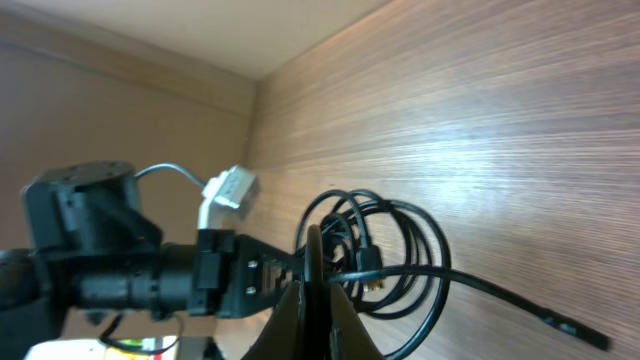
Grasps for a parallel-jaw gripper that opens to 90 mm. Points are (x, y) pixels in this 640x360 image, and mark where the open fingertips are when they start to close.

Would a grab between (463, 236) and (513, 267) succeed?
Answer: No

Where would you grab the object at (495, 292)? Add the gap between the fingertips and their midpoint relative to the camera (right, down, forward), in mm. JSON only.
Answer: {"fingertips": [[463, 302], [479, 253]], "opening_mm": 50, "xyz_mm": [144, 92, 300]}

